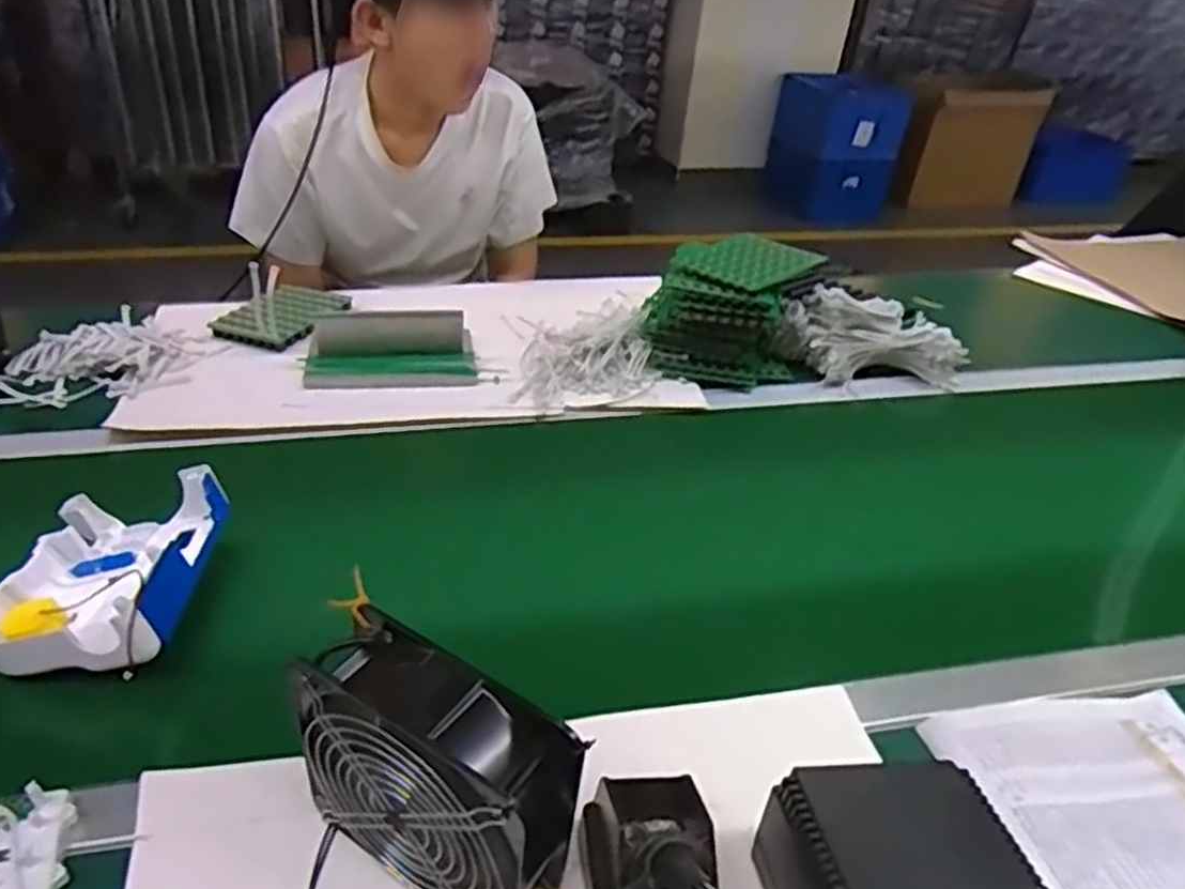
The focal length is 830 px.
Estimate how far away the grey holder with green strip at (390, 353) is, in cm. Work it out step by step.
Edge pixels: (308, 350), (472, 348)
Physical size ≈ 19.5 cm
Size in the image = sqrt((472 - 308)^2 + (350 - 348)^2) = 164 px
Depth = focal length * physical size / size in the image = 830 * 19.5 / 164 = 98.7 cm
